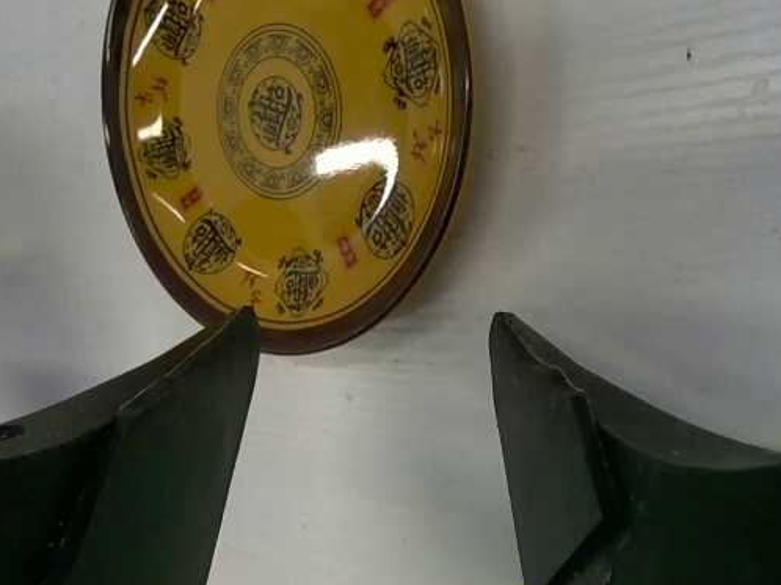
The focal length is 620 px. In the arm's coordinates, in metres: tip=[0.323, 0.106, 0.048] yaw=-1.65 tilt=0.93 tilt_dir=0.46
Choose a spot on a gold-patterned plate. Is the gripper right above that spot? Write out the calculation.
Gold-patterned plate: at (289, 107)
Where the gripper would land: (441, 304)
Gap right in the image ≈ -0.052 m
Gap up in the image ≈ 0.058 m
Image right, in the arm's axes = (cos(yaw), sin(yaw)) = (cos(-1.65), sin(-1.65)) = (-0.079, -0.997)
Image up, in the arm's axes = (-sin(yaw), cos(yaw)) = (0.997, -0.079)
Move = gap right × image right + gap up × image up = -0.052 × (-0.079, -0.997) + 0.058 × (0.997, -0.079) = (0.062, 0.047) m
Goal = tip + move = (0.323, 0.106) + (0.062, 0.047) = (0.385, 0.153) m
Length of the move = √(0.062² + 0.047²) = 0.078 m
Lined up (within 0.02 m)? 0.078 ≥ 0.02, so no
